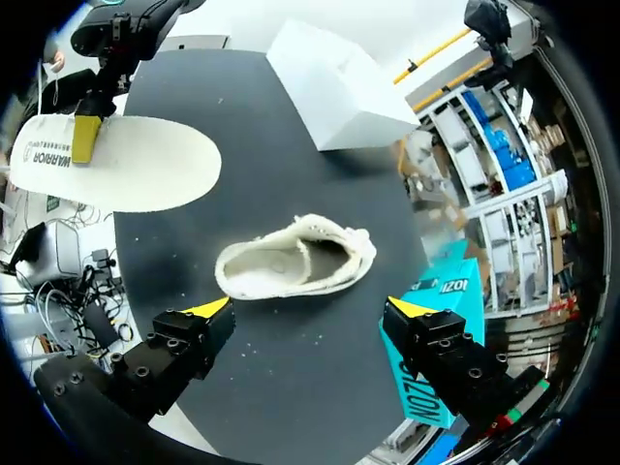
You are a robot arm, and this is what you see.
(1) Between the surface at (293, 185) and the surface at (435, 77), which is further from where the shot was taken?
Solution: The surface at (435, 77).
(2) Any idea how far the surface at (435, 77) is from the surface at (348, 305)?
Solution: 223.3 centimeters.
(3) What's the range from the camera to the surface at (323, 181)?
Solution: 40.1 centimeters.
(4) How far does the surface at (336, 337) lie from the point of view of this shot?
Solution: 32.8 centimeters.
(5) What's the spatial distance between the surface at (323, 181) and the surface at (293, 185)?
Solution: 7.0 centimeters.
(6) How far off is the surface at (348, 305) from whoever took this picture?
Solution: 35.8 centimeters.
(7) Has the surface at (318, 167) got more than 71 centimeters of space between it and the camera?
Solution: Nope.
